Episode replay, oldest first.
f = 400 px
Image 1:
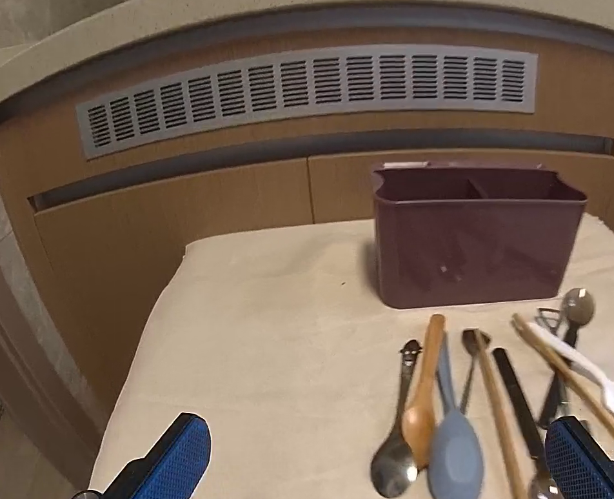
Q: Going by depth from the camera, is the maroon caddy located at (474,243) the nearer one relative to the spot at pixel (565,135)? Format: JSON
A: {"value": true}
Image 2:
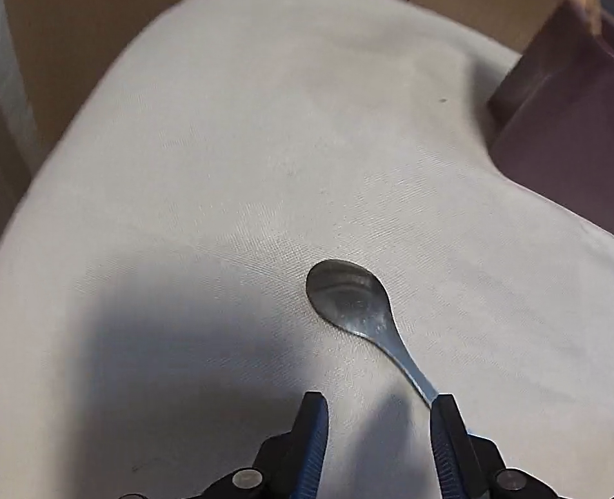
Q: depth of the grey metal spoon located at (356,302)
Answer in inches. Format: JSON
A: {"value_in": 6.3}
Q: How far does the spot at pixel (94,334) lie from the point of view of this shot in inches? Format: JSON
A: {"value_in": 5.4}
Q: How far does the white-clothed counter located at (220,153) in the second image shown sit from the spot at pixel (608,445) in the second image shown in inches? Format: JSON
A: {"value_in": 9.8}
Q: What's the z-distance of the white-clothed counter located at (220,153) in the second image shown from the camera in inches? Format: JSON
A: {"value_in": 7.2}
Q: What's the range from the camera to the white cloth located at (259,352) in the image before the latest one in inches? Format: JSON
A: {"value_in": 12.6}
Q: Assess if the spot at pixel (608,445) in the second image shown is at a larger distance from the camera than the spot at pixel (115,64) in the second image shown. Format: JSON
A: {"value": false}
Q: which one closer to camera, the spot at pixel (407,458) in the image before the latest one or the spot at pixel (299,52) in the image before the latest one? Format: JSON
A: {"value": "spot at pixel (407,458) in the image before the latest one"}
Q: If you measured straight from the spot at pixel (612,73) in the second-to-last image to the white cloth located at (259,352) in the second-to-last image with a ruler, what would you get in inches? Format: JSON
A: {"value_in": 22.1}
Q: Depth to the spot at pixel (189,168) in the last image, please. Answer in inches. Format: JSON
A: {"value_in": 7.0}
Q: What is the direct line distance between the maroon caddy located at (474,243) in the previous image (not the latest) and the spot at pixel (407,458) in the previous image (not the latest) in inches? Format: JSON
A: {"value_in": 7.0}
